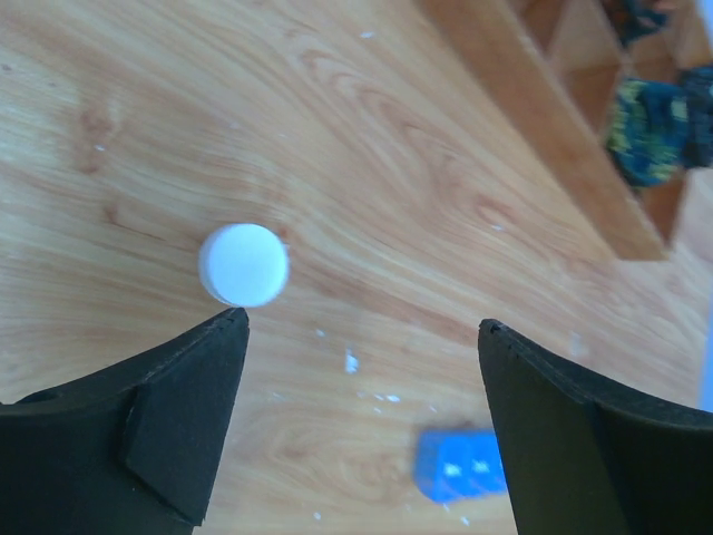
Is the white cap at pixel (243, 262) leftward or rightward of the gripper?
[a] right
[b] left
[b]
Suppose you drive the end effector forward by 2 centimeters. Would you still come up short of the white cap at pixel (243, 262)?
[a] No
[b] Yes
[b]
